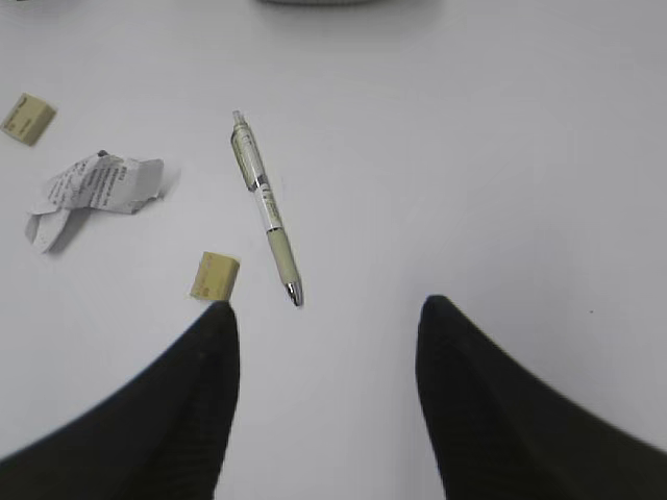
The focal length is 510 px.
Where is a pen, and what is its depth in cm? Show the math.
Position in the image: (244, 145)
Edge pixels: (233, 113), (297, 305)
Size in the image = √((297 − 233)² + (305 − 113)²) = 202 px
True size ≈ 14.7 cm
Depth = focal length × true size ÷ size in the image = 510 × 14.7 ÷ 202 = 37.1 cm
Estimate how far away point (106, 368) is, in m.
0.336
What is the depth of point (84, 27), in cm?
39.2
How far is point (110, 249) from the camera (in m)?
0.353
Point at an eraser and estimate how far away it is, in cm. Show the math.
Position in the image: (31, 115)
Edge pixels: (15, 138), (41, 100)
Size in the image = √((41 − 15)² + (138 − 100)²) = 46 px
True size ≈ 3.2 cm
Depth = focal length × true size ÷ size in the image = 510 × 3.2 ÷ 46 = 35.5 cm
